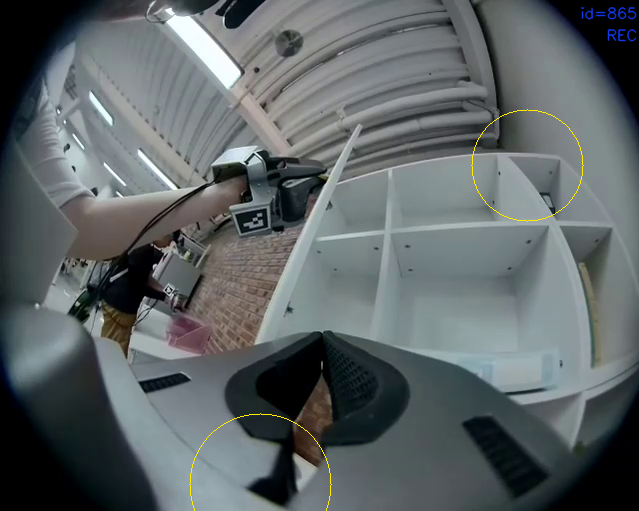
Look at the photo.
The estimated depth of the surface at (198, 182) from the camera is 2.518 metres.
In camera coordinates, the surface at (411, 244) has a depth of 0.356 metres.
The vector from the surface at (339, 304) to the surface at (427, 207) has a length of 0.567 metres.
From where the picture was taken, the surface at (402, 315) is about 0.461 metres away.
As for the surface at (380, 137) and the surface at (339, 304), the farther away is the surface at (380, 137).
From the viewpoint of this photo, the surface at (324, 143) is 1.102 metres away.
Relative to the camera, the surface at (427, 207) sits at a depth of 0.562 metres.
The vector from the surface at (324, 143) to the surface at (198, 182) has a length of 3.099 metres.
